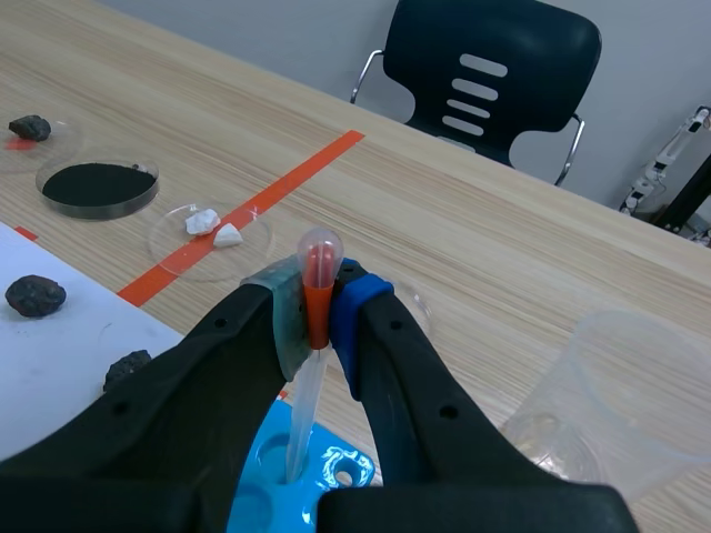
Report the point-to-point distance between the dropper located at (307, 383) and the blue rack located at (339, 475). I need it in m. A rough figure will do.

0.05 m.

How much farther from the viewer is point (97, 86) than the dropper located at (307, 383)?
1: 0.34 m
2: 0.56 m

1

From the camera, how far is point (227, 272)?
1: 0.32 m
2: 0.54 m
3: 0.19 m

1

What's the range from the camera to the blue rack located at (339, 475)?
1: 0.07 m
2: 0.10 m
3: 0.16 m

3

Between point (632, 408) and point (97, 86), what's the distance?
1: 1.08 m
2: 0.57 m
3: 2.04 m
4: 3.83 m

2

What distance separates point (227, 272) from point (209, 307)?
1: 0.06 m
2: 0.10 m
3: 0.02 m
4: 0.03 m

4

